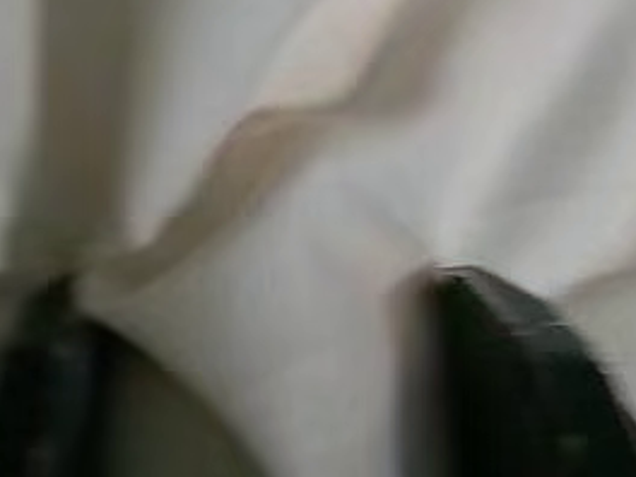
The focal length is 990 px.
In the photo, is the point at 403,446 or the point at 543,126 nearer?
the point at 403,446

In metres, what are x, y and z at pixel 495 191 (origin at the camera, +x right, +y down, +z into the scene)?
(0.020, -0.006, 0.117)

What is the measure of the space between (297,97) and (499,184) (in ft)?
0.094

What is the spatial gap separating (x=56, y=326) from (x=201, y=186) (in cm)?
2.0

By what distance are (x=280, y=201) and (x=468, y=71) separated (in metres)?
0.036

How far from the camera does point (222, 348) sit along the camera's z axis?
85 millimetres

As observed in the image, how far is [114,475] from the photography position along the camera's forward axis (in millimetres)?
86

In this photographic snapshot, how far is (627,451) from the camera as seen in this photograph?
0.266 feet

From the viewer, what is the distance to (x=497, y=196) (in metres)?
0.117

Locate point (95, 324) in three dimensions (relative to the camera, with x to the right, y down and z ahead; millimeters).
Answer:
(-20, 7, 85)

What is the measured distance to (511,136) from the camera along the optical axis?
119 millimetres

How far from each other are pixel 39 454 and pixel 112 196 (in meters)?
0.028

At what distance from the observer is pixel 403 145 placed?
0.103m

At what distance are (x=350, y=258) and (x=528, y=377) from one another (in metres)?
0.019

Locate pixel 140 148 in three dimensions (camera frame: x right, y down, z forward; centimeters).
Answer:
(-1.7, -0.9, 9.2)

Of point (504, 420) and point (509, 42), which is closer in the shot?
point (504, 420)

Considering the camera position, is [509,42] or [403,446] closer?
[403,446]

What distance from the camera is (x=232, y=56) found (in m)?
0.093

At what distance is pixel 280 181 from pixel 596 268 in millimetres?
51

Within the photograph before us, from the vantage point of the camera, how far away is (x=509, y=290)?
0.313 feet

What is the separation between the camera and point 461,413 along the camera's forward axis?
0.091m
